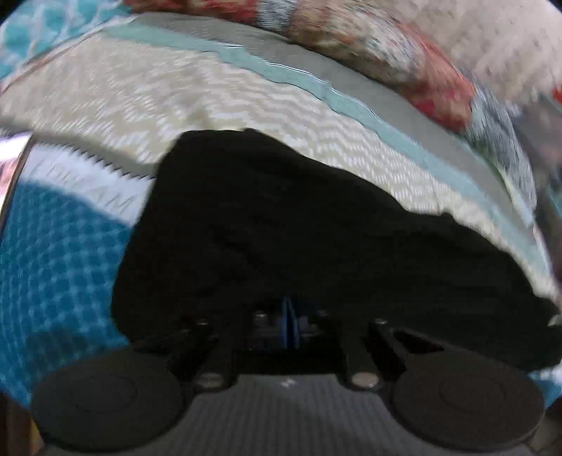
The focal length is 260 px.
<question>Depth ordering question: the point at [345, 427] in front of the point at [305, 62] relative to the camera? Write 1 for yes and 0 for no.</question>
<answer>1</answer>
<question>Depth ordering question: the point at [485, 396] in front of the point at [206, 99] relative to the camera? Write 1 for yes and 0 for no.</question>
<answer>1</answer>
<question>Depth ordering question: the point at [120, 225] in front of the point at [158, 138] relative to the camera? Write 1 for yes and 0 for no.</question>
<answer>1</answer>
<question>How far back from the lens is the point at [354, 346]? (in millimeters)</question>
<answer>75</answer>
